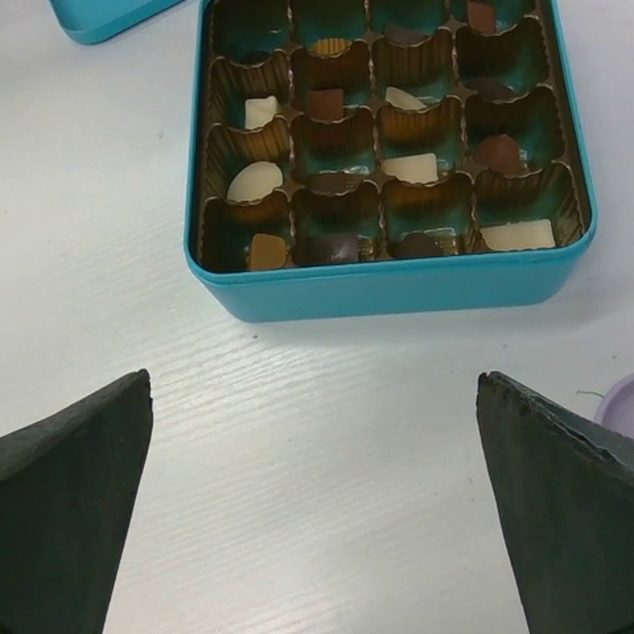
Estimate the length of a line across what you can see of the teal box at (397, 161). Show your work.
True size: about 18.3 cm
Opposite edges: (190, 161), (587, 161)
Size in pixels = 587 - 190 = 397 px
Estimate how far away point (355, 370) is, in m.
0.29
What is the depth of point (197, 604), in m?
0.27
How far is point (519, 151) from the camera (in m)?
0.29
